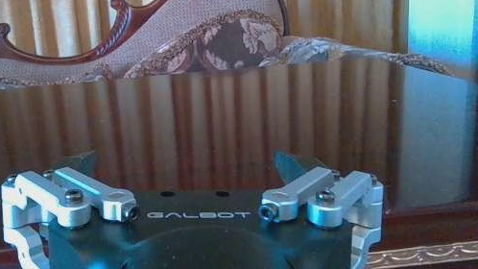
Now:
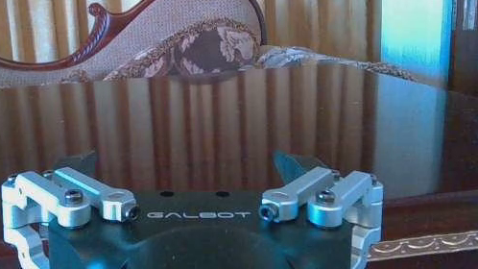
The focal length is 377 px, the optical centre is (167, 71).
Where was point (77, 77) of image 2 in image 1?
[101, 70]
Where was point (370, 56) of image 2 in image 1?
[396, 44]
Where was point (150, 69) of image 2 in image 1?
[173, 62]
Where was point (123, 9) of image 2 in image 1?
[144, 2]
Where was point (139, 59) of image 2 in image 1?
[162, 52]
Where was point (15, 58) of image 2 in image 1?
[39, 52]
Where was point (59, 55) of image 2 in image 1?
[81, 49]
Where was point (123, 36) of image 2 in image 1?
[145, 30]
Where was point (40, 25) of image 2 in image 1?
[63, 19]
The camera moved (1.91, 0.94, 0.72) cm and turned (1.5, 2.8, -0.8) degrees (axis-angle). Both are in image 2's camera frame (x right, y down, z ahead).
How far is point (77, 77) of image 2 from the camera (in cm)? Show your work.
Same point in image 1: (101, 70)
Lens distortion: small
Corrected for the turn = (101, 70) rotated by (-1.5, -2.8, 0.8) degrees = (82, 79)
Shift in x = 82 - 77 = 5 px, too small to triangulate
Estimated depth ≈ 159.6 cm
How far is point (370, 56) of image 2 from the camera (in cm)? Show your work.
Same point in image 1: (396, 44)
Lens distortion: small
Corrected for the turn = (396, 44) rotated by (-1.5, -2.8, 0.8) degrees = (371, 57)
Shift in x = 371 - 370 = 1 px, too small to triangulate
Estimated depth ≈ 246.0 cm
